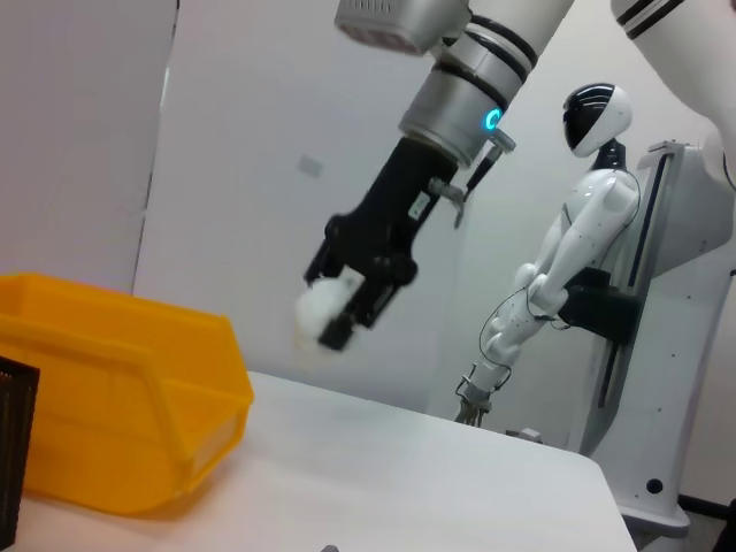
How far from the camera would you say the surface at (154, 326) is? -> ~22.7 inches.
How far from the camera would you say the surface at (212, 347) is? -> ~22.5 inches.
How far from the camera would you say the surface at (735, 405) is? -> ~110.5 inches.
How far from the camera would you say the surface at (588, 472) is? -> ~29.5 inches.
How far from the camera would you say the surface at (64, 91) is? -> ~26.8 inches.
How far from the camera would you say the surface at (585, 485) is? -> ~27.9 inches.
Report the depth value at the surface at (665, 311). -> ~75.6 inches.
